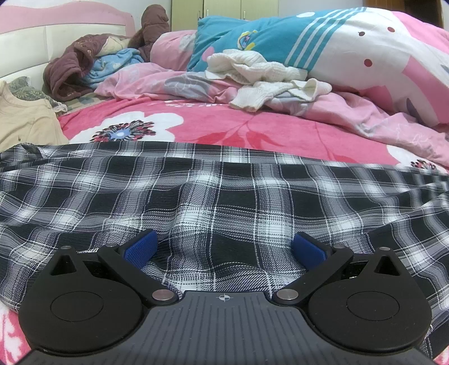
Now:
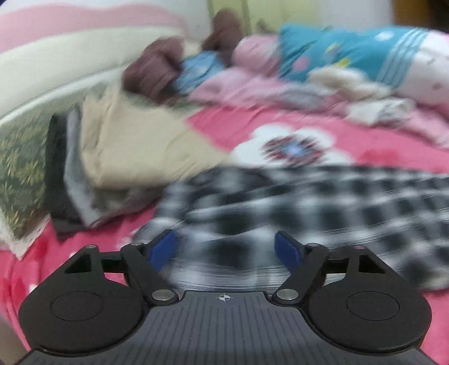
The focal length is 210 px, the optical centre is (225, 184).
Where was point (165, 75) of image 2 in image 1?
[68, 70]
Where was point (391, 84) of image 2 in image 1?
[302, 66]
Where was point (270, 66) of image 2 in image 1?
[183, 59]
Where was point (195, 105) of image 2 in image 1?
[97, 98]
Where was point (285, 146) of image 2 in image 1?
[115, 131]
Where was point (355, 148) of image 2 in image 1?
[199, 131]
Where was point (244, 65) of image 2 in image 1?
[158, 59]
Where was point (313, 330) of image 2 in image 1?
on the gripper
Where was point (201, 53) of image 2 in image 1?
[122, 49]
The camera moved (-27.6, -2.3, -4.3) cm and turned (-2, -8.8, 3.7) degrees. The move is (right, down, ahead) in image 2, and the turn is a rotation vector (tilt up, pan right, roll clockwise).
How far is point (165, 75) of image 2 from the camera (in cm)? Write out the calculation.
In image 1: (68, 70)
Lens distortion: too large to triangulate
Depth by eye: about 57.8 cm
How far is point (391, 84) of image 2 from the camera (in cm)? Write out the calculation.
In image 1: (302, 66)
Lens distortion: too large to triangulate
Depth by eye: about 45.3 cm
